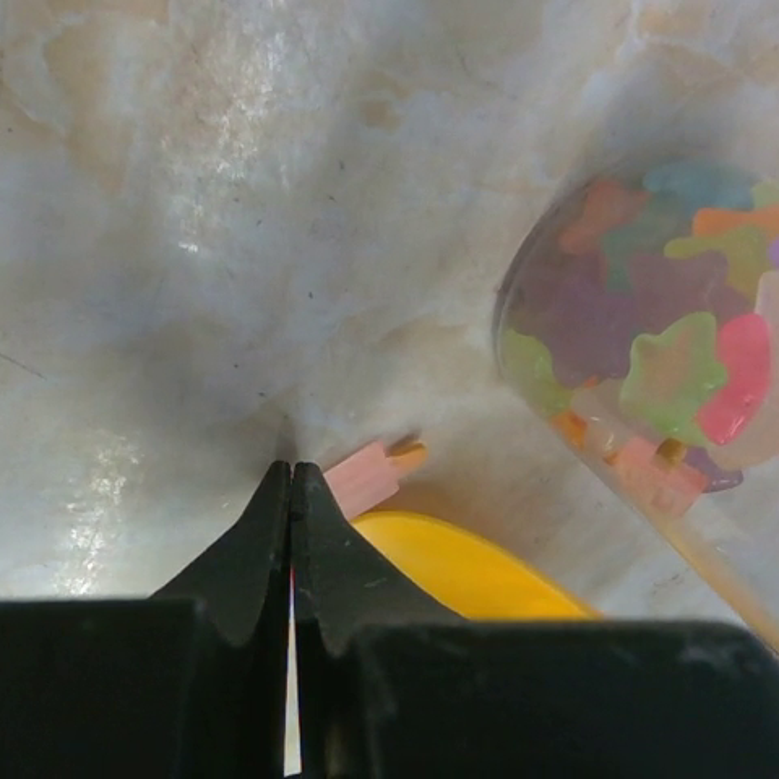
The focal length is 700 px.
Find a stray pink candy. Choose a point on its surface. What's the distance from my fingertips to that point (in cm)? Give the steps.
Where the fingertips would meet: at (293, 481), depth ≈ 14.9 cm
Stray pink candy: at (744, 336), depth ≈ 11.0 cm
Forward = object depth - fingertip depth = 11.0 - 14.9 = -3.9 cm
Right of the fingertips ≈ 7.1 cm
Down from the fingertips ≈ -2.8 cm
Distance = sqrt(forward^2 + right^2 + down^2) = sqrt((-3.9)^2 + 7.1^2 + (-2.8)^2) = 8.6 cm
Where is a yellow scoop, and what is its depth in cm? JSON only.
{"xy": [486, 585], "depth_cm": 16.9}
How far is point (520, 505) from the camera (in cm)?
19.8
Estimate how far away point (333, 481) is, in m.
0.158
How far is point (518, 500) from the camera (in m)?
0.197
